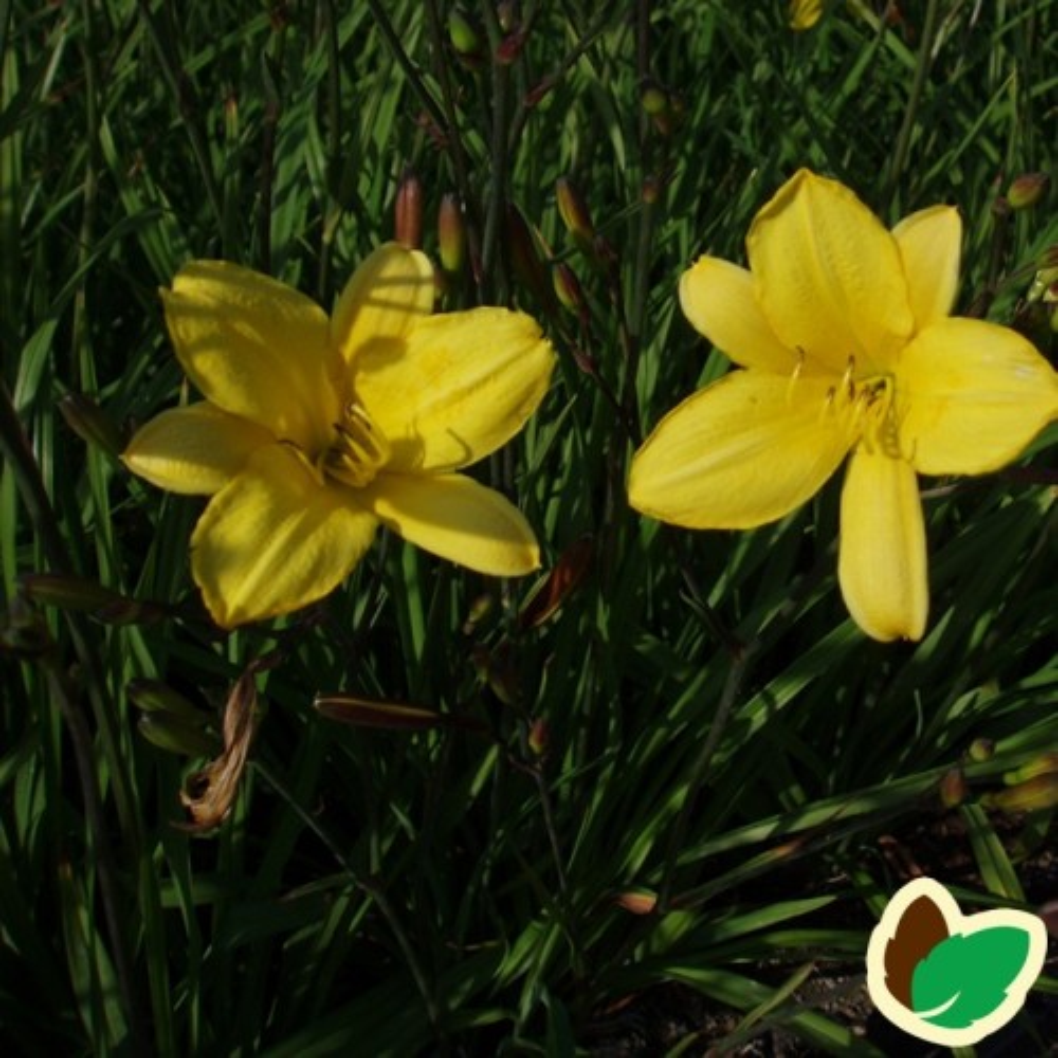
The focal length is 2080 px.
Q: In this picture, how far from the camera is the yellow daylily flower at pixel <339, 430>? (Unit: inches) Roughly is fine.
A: 18
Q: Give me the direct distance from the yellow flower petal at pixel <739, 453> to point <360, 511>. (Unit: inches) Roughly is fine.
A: 3
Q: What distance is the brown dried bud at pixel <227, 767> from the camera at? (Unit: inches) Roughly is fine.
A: 16
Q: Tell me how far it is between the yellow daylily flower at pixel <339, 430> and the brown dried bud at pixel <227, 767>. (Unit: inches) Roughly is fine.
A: 3
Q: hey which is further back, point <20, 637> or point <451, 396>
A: point <451, 396>
